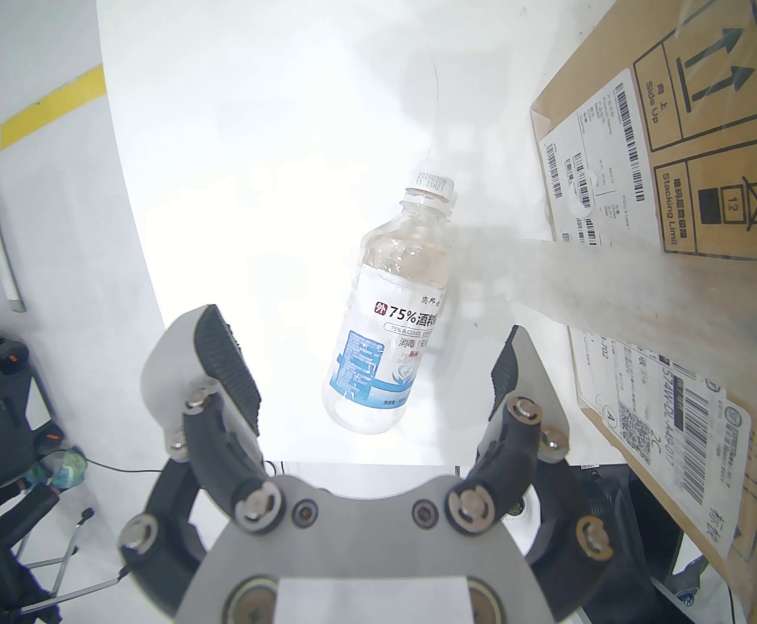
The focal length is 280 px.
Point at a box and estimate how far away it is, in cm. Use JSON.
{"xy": [645, 126], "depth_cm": 9.3}
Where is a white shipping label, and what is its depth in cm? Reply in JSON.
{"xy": [595, 161], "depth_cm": 13.0}
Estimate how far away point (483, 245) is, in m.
0.21
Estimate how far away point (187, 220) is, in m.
0.25
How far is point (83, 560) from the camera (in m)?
1.57
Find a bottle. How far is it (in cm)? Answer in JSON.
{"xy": [395, 299], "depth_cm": 16.9}
